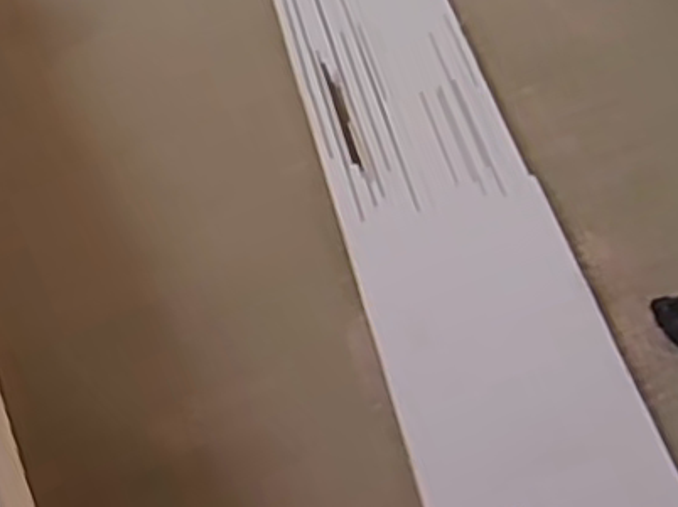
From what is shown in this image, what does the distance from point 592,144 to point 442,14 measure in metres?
0.243

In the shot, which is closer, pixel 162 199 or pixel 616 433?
pixel 616 433

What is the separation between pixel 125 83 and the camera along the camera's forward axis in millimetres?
968

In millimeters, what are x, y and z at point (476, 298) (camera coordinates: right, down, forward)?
(126, 41, 874)

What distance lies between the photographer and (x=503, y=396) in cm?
81.8

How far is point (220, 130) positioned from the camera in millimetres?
962

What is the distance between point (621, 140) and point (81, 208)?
0.560 m

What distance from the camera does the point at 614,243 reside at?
926 millimetres

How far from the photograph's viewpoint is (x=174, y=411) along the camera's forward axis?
0.787 m

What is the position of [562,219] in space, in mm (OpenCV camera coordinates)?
(223, -35, 949)

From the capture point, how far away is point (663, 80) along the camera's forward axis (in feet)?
3.462

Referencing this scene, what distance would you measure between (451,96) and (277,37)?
0.680 ft

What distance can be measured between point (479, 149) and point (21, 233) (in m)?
0.463

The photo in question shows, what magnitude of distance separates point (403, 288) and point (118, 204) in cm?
27.9

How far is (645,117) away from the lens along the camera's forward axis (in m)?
1.022

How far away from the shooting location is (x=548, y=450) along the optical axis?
0.792 m

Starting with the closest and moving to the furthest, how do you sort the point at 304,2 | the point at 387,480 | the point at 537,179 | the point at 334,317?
the point at 387,480
the point at 334,317
the point at 537,179
the point at 304,2

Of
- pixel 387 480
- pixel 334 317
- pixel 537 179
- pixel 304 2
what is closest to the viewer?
pixel 387 480

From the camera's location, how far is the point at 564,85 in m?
1.044

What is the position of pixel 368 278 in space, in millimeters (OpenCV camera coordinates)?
(27, 23, 880)

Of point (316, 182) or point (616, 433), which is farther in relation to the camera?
point (316, 182)

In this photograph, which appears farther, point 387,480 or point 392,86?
point 392,86

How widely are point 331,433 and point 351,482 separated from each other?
1.75 inches
